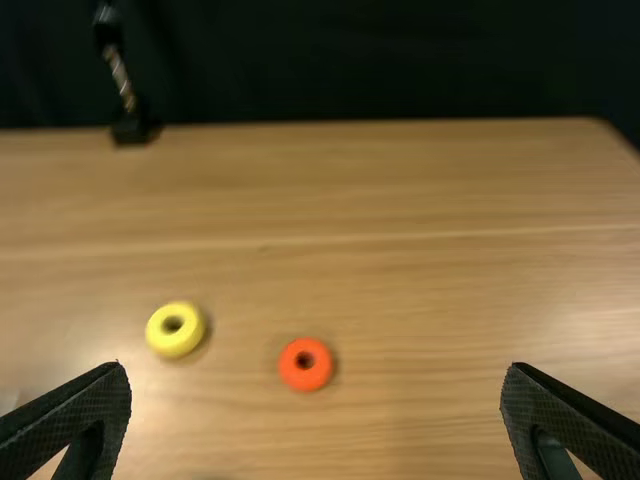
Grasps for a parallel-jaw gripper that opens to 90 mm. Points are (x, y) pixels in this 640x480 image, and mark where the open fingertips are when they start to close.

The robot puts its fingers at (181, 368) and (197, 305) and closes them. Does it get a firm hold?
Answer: Yes

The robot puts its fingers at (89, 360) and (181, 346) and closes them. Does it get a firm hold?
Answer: No

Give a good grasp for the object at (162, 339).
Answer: [[140, 355], [214, 314]]

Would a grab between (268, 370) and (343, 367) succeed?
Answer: Yes

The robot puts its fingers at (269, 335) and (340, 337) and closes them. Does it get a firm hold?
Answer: No

